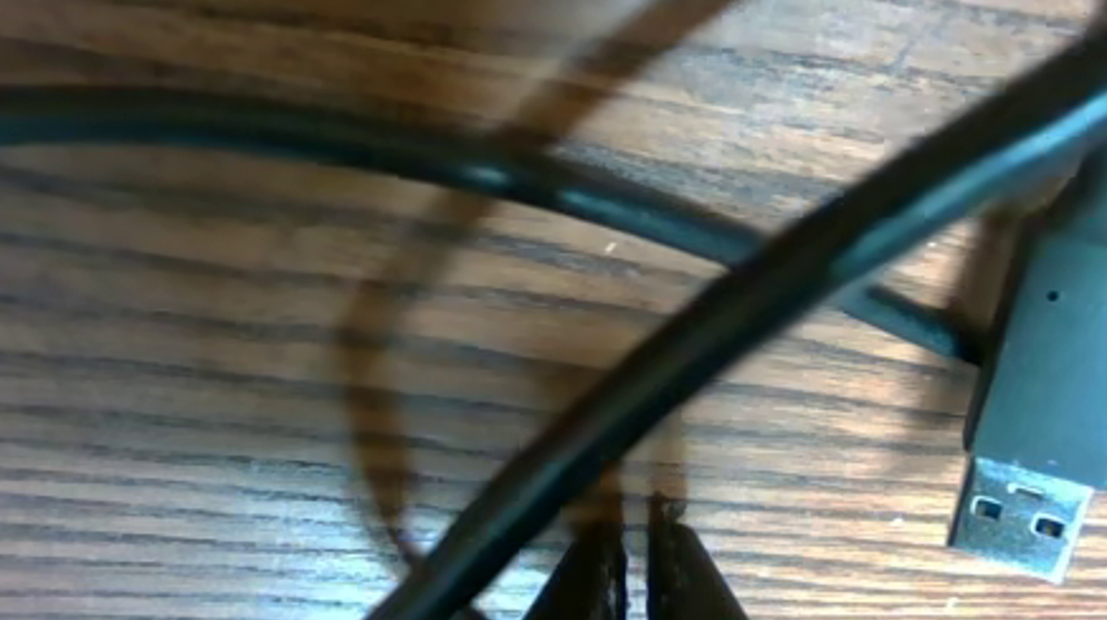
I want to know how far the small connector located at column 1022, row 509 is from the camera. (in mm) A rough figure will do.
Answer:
The small connector located at column 1022, row 509 sits about 87 mm away.
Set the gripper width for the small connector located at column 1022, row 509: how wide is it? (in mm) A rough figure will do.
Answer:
Probably around 12 mm.
